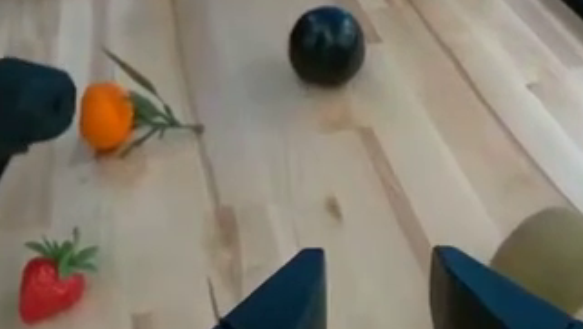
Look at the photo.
1. What depth would a depth sensor at the camera report for the spot at pixel column 251, row 100? Answer in a sentence.
In this image, the depth of the spot at pixel column 251, row 100 is roughly 0.449 meters.
2. Estimate the extra distance from the camera to the spot at pixel column 244, row 229 compared with the spot at pixel column 471, row 266. Answer in a sentence.
The range offset of the spot at pixel column 244, row 229 beyond the spot at pixel column 471, row 266 is 0.269 meters.
3. Estimate depth: the spot at pixel column 431, row 55. Answer in a sentence.
From where the picture was taken, the spot at pixel column 431, row 55 is about 0.480 meters away.
4. Please tell me the depth of the spot at pixel column 255, row 229 as seen from the camera. Answer in a sentence.
The depth of the spot at pixel column 255, row 229 is 0.363 meters.
5. Is it the case that the spot at pixel column 491, row 91 lies farther from the camera than the spot at pixel column 355, row 326?
Yes.
